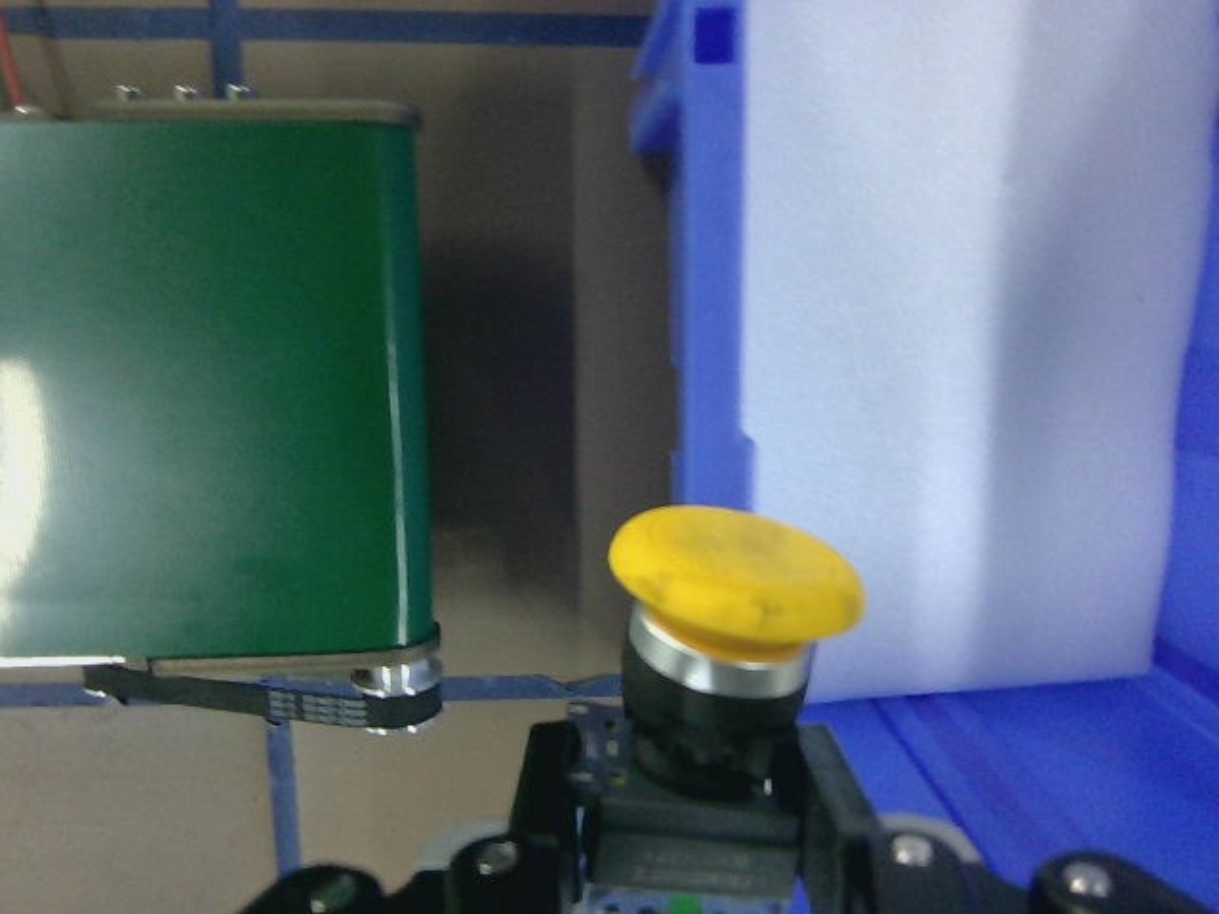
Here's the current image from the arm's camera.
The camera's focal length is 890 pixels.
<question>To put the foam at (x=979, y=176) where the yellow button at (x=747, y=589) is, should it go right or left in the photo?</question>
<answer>Left</answer>
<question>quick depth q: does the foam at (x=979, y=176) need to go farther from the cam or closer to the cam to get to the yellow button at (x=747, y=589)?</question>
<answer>Closer</answer>
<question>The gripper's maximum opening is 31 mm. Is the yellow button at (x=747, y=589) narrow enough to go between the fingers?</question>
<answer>No</answer>
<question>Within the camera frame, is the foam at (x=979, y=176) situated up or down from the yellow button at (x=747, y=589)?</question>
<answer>Up</answer>
